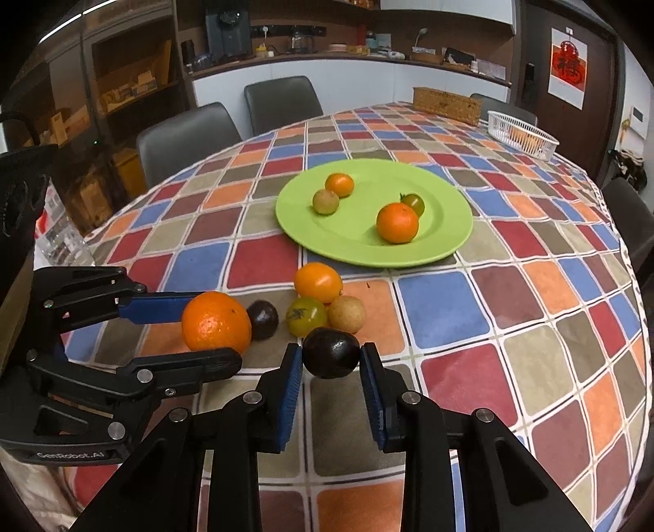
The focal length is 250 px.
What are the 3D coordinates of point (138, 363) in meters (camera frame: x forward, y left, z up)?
(0.076, 0.078, -0.033)

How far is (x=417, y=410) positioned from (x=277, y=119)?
118.3 centimetres

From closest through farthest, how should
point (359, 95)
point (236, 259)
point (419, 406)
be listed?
point (419, 406) < point (236, 259) < point (359, 95)

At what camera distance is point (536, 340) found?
0.160 m

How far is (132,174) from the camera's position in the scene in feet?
2.461

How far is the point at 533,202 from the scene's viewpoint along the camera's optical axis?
1.010 ft

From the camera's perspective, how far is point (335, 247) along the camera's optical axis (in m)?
0.217

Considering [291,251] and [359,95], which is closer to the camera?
[291,251]

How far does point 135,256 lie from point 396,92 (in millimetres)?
2125

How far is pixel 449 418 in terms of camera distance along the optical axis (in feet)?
0.232

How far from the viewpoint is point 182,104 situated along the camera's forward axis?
78.0cm

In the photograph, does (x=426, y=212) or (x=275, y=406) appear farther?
(x=426, y=212)

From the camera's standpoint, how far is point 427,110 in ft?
2.372

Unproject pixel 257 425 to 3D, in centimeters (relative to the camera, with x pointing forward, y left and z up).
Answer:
(7.0, 2.4, -4.6)

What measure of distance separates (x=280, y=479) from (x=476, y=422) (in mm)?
117

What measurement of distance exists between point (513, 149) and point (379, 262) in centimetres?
67.7

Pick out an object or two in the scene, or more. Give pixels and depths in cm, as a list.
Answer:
- dark purple fruit [331,353]: 11.6 cm
- tan fruit [348,313]: 16.8 cm
- green tomato [307,316]: 16.5 cm
- green plate [360,250]: 21.4 cm
- orange fruit [318,282]: 18.1 cm

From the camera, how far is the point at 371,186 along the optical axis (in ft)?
1.020
